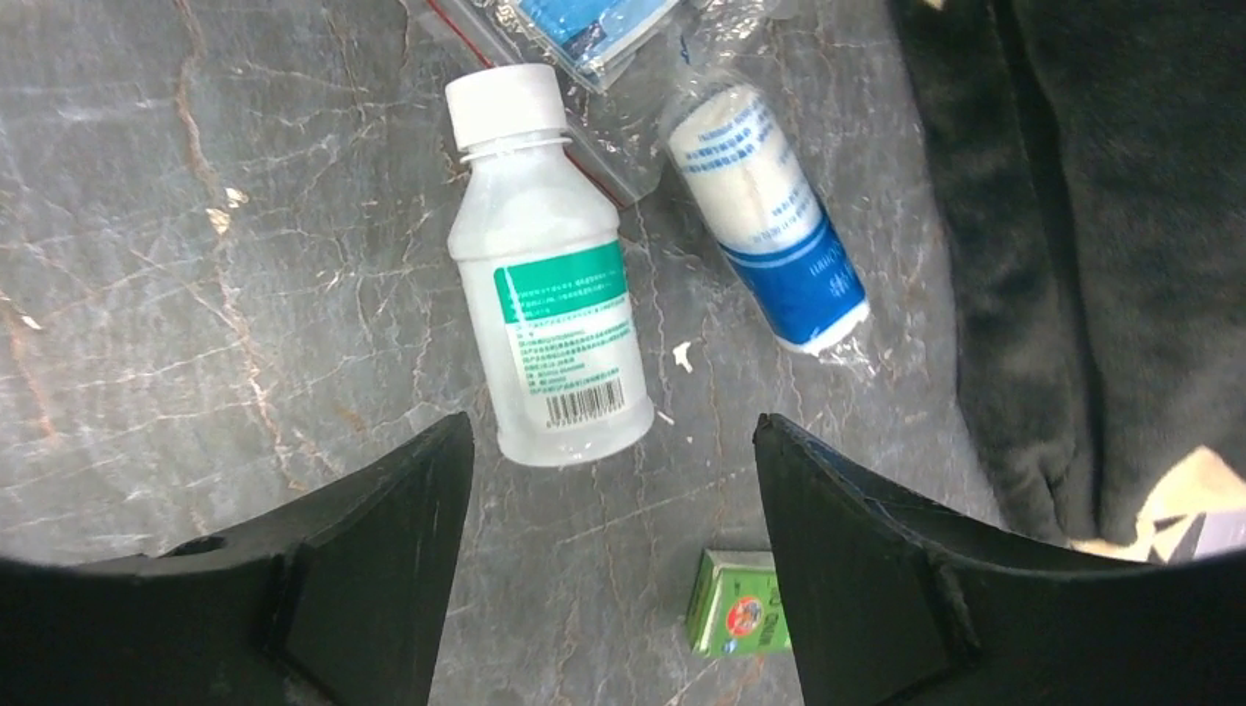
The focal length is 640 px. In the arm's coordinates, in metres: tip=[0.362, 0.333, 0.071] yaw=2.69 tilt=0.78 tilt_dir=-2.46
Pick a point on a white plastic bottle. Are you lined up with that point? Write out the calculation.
White plastic bottle: pixel (534, 234)
Spot straight below the gripper: (588, 409)
Gap right in the picture ≈ -0.014 m
Gap up in the picture ≈ 0.044 m
Picture right, in the arm's axes = (cos(yaw), sin(yaw)) = (cos(2.69), sin(2.69)) = (-0.900, 0.436)
Picture up, in the arm's axes = (-sin(yaw), cos(yaw)) = (-0.436, -0.900)
Move = gap right × picture right + gap up × picture up = -0.014 × (-0.900, 0.436) + 0.044 × (-0.436, -0.900) = (-0.007, -0.046) m
New position = tip + move = (0.362, 0.333) + (-0.007, -0.046) = (0.355, 0.287) m
Length of the move = √((-0.007)² + (-0.046)²) = 0.047 m
Lined up (within 0.02 m)? 0.047 ≥ 0.02, so no
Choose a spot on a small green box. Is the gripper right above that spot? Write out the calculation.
Small green box: pixel (738, 624)
Spot straight below the gripper: (588, 409)
Gap right in the picture ≈ 0.064 m
Gap up in the picture ≈ -0.092 m
Picture right, in the arm's axes = (cos(yaw), sin(yaw)) = (cos(2.69), sin(2.69)) = (-0.900, 0.436)
Picture up, in the arm's axes = (-sin(yaw), cos(yaw)) = (-0.436, -0.900)
Move = gap right × picture right + gap up × picture up = 0.064 × (-0.900, 0.436) + (-0.092) × (-0.436, -0.900) = (-0.017, 0.111) m
New position = tip + move = (0.362, 0.333) + (-0.017, 0.111) = (0.345, 0.444) m
Length of the move = √((-0.017)² + 0.111²) = 0.112 m
Lined up (within 0.02 m)? 0.112 ≥ 0.02, so no
